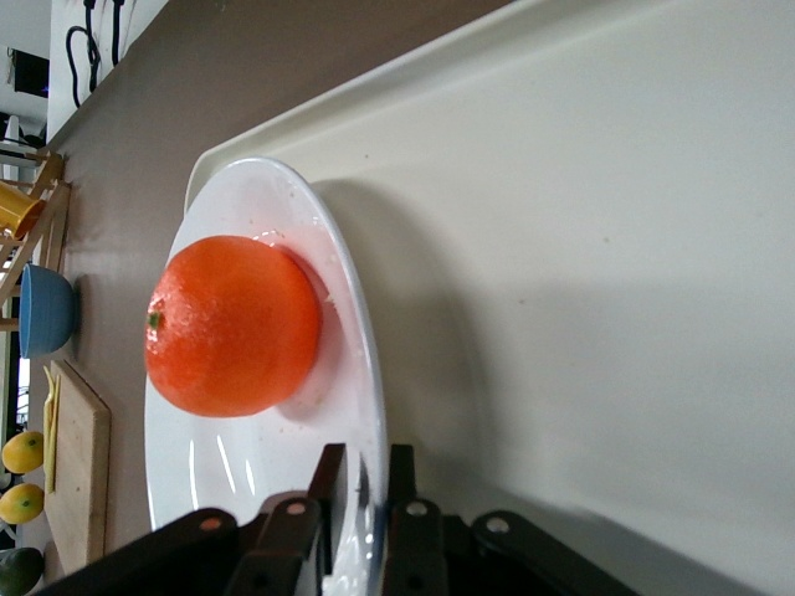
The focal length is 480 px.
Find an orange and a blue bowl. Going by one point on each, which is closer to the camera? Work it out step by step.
Orange: pixel (232, 322), depth ≈ 16.9 cm
Blue bowl: pixel (47, 304), depth ≈ 64.0 cm
Comparison: 16.9 < 64.0
Closer: orange
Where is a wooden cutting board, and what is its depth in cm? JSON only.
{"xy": [76, 508], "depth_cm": 55.4}
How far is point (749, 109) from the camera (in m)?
0.10
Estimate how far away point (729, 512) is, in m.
0.10
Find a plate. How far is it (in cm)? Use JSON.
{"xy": [227, 465], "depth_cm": 25.2}
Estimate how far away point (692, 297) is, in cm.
10.5
